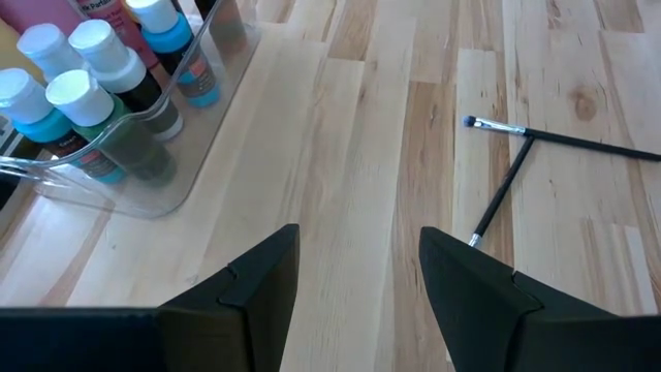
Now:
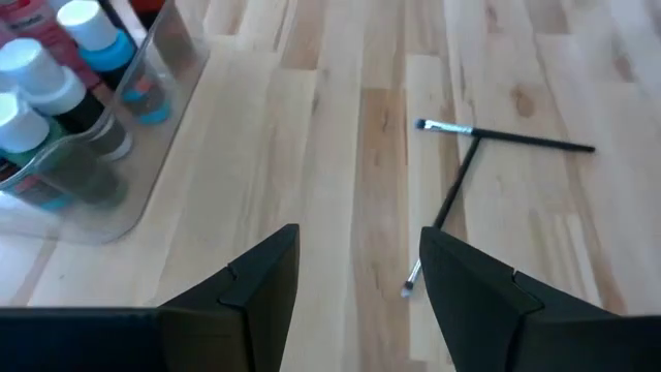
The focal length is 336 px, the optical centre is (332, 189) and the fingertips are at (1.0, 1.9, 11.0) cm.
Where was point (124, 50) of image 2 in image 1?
[182, 34]
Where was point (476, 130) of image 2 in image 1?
[530, 131]
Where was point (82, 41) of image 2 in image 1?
[145, 24]
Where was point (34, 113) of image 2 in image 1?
[102, 90]
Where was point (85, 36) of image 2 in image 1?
[148, 19]
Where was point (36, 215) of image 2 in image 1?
[94, 187]
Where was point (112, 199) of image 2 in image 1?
[162, 177]
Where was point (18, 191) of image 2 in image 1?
[81, 164]
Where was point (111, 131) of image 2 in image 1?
[165, 112]
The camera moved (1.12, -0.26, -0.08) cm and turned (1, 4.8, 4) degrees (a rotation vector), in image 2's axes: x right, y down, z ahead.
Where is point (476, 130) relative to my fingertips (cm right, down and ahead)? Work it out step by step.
Same point in image 1: (530, 131)
Lens distortion: small, but there's too little parallax to triangulate reliably
Depth by eye ≈ 29.2 cm
Right of the camera = (x - centre x) * depth / focal length = (476 - 332) * 29.2 / 336 = 12.5 cm
Down from the camera = (y - centre y) * depth / focal length = (130 - 189) * 29.2 / 336 = -5.1 cm
From the fingertips = (right, down, depth) - fingertips = (12.5, -5.1, 29.2) - (1.0, 1.9, 11.0) = (11.5, -7.0, 18.2) cm
If I closed now, would that point be between the fingertips? no
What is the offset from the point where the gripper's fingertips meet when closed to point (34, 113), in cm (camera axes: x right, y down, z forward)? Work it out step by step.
Same point in image 1: (102, 90)
Lens distortion: small
With the camera's turn undone = (102, 90) rotated by (-1, -4.8, -4) degrees = (53, 108)
Parallax in x = 53 - 34 = 19 px
Pixels from centre = 53 - 332 = -279 px
Depth = (focal length * move right - pixels from centre * move ahead) / parallax = (336 * 1.12 - (-279) * (-0.08)) / 19 = (376.32 - 22.32) / 19 = 354 / 19 = 18.6 cm
Right of the camera ≈ -16.8 cm
Down from the camera ≈ -4.3 cm
From the fingertips = (right, down, depth) - fingertips = (-16.8, -4.3, 18.6) - (1.0, 1.9, 11.0) = (-17.8, -6.2, 7.6) cm
If I closed now, would that point be between the fingertips? no
